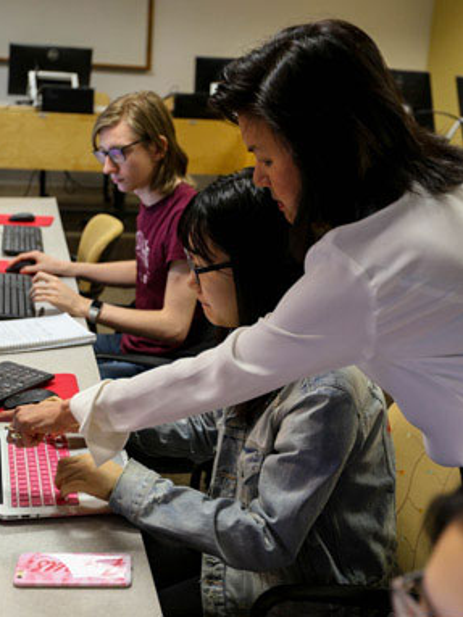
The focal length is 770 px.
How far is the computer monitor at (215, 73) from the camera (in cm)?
564.8
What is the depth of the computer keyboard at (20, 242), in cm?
297.1
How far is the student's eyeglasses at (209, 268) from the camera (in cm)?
139.9
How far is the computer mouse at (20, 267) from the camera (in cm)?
258.6
